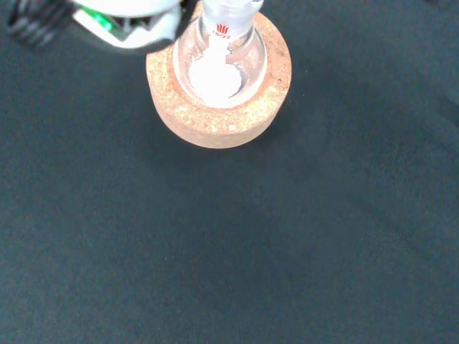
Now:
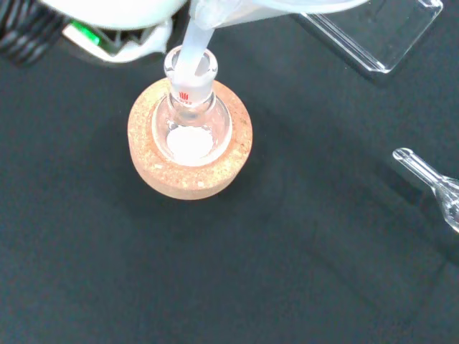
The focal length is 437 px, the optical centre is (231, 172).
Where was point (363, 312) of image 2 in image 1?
[426, 270]
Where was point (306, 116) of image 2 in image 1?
[354, 47]
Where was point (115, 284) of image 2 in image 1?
[141, 243]
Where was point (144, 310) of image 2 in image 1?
[175, 271]
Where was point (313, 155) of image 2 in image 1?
[363, 92]
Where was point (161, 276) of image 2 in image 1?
[192, 234]
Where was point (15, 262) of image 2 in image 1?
[32, 221]
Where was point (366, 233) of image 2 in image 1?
[428, 180]
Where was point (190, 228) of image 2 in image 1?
[222, 180]
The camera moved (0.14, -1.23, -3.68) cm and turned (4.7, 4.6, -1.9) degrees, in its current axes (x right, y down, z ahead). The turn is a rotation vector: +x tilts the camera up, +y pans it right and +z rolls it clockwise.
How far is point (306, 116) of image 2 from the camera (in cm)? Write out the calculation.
Match in image 1: (354, 47)
Lens distortion: small
Corrected for the turn = (354, 47) rotated by (-4.7, -4.6, 1.9) degrees = (318, 90)
Disparity in y = 90 − 116 = -26 px
Pixels from centre = 90 − 172 = -82 px
Depth = (focal length × move down − pixels from centre × move ahead) / disparity = (437 × (-1.23) − (-82) × (-3.68)) / (-26) = (-537.51 − 301.76) / (-26) = -839.27 / (-26) = 32.3 cm
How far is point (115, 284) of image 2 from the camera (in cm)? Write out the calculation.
Match in image 1: (141, 243)
Lens distortion: small
Corrected for the turn = (141, 243) rotated by (-4.7, -4.6, 1.9) degrees = (99, 278)
Disparity in x = 99 − 115 = -16 px
Pixels from centre = 99 − 231 = -132 px
Depth = (focal length × move right − pixels from centre × move ahead) / disparity = (437 × 0.14 − (-132) × (-3.68)) / (-16) = (61.18 − 485.76) / (-16) = -424.58 / (-16) = 26.5 cm
